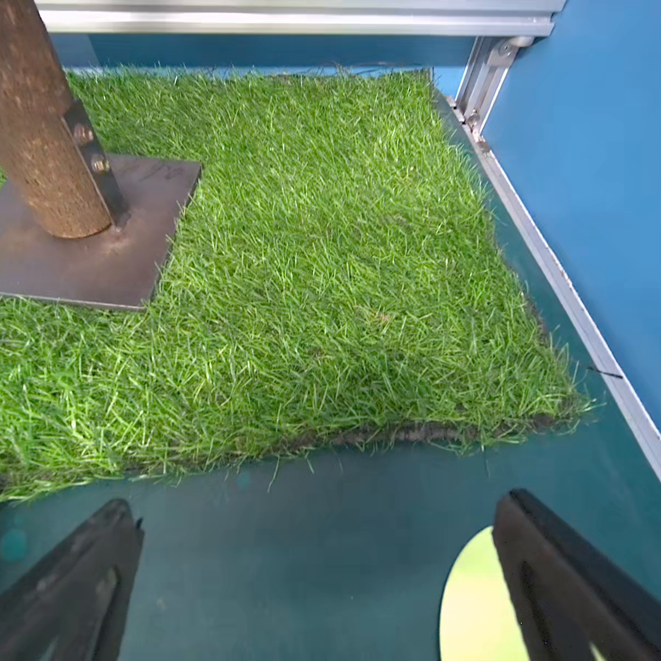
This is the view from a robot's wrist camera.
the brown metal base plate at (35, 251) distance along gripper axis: 18.2 centimetres
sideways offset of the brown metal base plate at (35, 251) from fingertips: left: 19.2 centimetres
